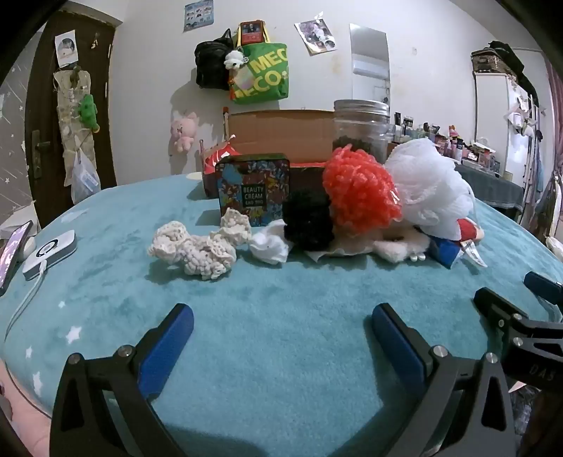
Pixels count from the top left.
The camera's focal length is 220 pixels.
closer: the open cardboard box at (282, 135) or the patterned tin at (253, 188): The patterned tin.
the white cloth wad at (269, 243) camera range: 15 cm.
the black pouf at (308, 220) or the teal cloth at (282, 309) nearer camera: The teal cloth.
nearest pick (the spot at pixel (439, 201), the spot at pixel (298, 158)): The spot at pixel (439, 201).
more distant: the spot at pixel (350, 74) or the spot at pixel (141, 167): The spot at pixel (141, 167).
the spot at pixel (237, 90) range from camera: 94 cm.
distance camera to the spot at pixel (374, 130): 17 cm.
